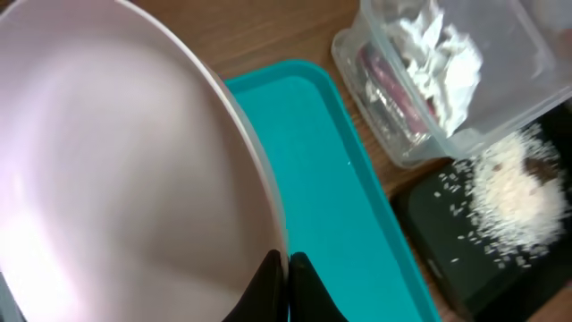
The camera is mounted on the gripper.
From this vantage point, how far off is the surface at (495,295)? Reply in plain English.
I'd say 35 centimeters.
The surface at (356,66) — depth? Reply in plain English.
The surface at (356,66) sits about 35 centimeters away.
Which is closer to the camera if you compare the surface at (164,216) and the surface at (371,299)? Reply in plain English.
The surface at (164,216), it seems.
